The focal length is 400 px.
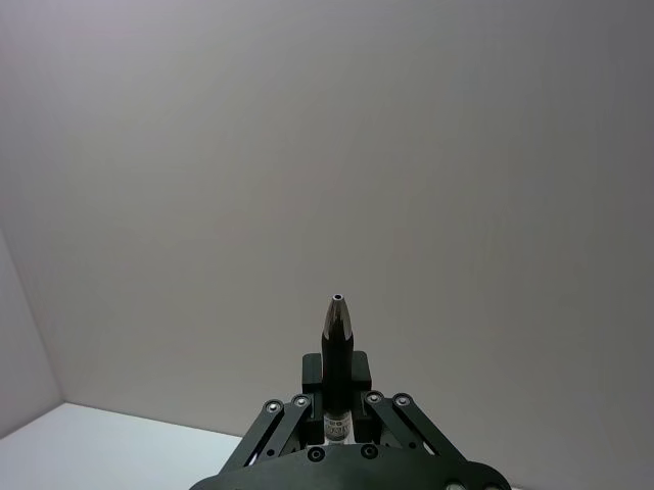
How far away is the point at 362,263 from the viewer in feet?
1.32

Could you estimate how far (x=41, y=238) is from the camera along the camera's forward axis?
0.66 m

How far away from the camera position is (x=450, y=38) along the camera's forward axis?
30.9cm

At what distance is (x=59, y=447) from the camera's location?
62.0 cm

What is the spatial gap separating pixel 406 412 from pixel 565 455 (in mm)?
325

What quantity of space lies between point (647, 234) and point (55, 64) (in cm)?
67.4

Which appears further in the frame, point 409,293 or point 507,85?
point 409,293

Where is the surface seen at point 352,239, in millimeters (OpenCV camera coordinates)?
(27, -6, 399)

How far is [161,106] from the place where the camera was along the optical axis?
0.46m

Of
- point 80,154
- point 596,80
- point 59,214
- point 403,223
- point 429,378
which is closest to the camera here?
point 596,80

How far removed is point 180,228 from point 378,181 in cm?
27.1

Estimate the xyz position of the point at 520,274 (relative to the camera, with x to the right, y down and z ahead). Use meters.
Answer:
(0.165, 0.024, 0.336)

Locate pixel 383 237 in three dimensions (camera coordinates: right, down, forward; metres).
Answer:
(0.056, -0.008, 0.384)

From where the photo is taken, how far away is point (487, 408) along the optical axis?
387mm

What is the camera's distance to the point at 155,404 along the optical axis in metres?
0.65

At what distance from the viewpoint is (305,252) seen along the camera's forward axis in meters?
0.43

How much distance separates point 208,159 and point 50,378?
1.906ft

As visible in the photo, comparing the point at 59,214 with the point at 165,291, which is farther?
the point at 59,214

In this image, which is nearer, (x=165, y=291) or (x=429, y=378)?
(x=429, y=378)

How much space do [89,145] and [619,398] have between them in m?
0.66

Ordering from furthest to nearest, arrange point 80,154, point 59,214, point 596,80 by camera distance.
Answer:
point 59,214 > point 80,154 > point 596,80

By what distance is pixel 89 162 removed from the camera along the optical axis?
0.55m

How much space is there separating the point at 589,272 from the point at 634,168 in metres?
0.08
